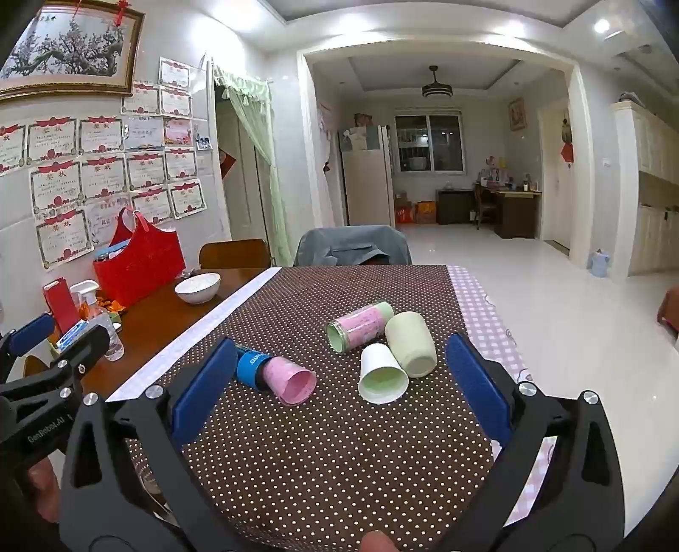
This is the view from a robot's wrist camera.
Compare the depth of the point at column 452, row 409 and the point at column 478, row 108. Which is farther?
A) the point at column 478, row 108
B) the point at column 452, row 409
A

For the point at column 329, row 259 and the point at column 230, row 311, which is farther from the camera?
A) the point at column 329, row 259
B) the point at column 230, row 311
A

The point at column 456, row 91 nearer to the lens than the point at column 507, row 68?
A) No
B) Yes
A

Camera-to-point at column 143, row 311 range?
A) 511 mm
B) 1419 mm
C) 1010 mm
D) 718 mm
D

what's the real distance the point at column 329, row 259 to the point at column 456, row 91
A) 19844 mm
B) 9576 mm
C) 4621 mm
C

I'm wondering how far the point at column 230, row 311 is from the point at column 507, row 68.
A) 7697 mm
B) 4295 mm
B

